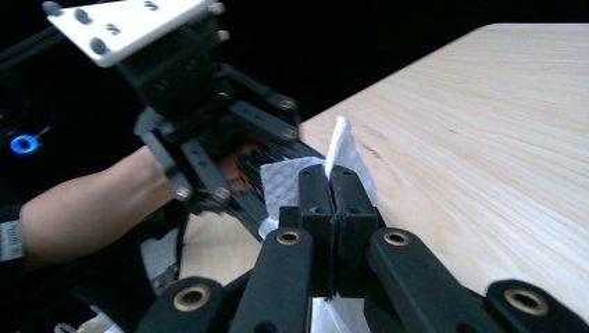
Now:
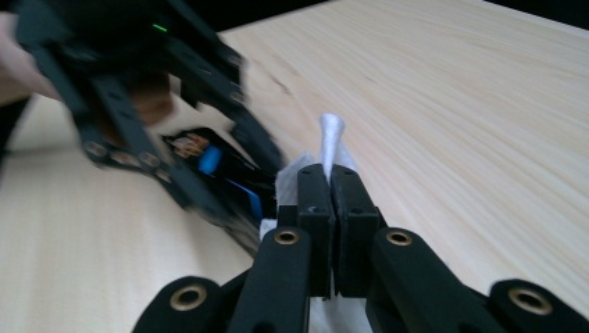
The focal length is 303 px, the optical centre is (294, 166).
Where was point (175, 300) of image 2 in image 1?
on the gripper
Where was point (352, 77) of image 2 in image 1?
[435, 132]
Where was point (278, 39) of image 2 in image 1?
[365, 110]
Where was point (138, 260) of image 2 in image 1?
hidden
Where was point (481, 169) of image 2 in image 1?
[584, 204]
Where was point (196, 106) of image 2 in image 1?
hidden
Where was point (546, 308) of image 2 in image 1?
on the gripper
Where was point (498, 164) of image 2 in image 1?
out of view
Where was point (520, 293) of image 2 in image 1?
on the gripper
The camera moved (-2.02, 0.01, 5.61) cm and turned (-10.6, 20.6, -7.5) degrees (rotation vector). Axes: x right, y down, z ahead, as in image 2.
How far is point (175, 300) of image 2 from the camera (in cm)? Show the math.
Match in image 1: it moves with the camera, so can't triangulate
Depth ≈ 5.3 cm
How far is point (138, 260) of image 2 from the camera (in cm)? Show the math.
Match in image 1: hidden, so can't triangulate
Depth ≈ 19.0 cm
